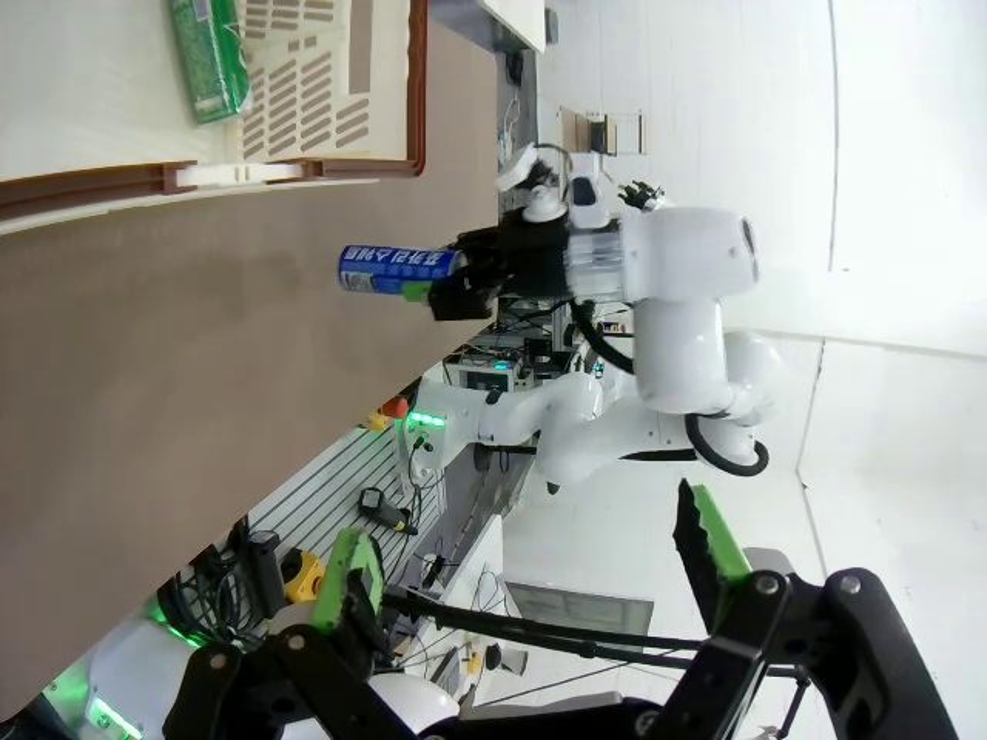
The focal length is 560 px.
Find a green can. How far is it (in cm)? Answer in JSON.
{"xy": [208, 54], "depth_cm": 35.2}
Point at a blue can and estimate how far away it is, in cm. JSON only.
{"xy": [394, 267], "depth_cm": 56.0}
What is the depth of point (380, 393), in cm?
79.2
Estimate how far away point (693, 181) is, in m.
4.03
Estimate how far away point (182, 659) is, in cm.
49.5
